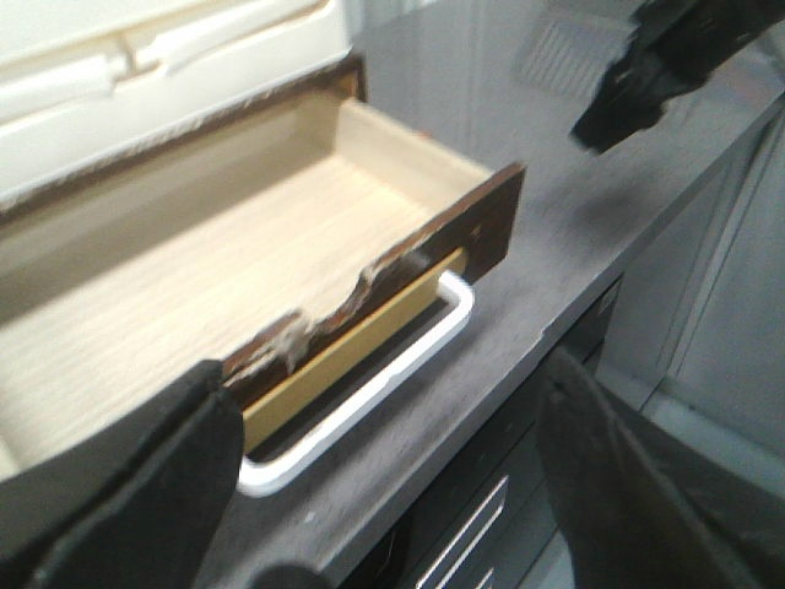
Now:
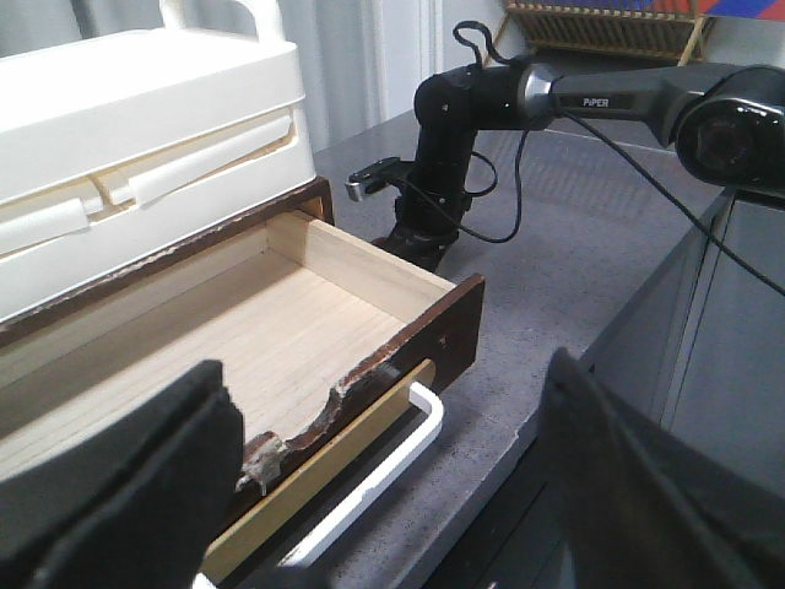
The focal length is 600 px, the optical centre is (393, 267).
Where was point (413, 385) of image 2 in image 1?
[443, 276]
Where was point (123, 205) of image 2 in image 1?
[148, 69]
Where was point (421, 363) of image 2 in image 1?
[452, 254]
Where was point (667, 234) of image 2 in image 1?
[716, 139]
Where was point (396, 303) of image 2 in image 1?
[429, 193]
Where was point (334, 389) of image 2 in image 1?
[363, 273]
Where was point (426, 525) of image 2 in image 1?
[446, 413]
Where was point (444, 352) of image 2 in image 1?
[476, 245]
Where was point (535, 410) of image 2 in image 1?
[561, 312]
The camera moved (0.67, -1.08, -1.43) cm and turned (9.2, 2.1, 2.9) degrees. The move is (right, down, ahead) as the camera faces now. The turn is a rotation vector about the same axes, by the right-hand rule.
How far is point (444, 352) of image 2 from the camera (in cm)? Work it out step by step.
In image 1: (476, 245)
Lens distortion: small
Corrected for the turn = (476, 245) rotated by (-9.2, -2.1, -2.9) degrees = (455, 338)
Parallax in y = 338 − 352 = -14 px
Pixels from centre = 338 − 267 = 71 px
Depth = (focal length × move down − pixels from centre × move ahead) ÷ parallax = (600 × (-1.08) − 71 × (-1.43)) ÷ (-14) = (-648 − (-101.53)) ÷ (-14) = -546.47 ÷ (-14) = 39.0 cm
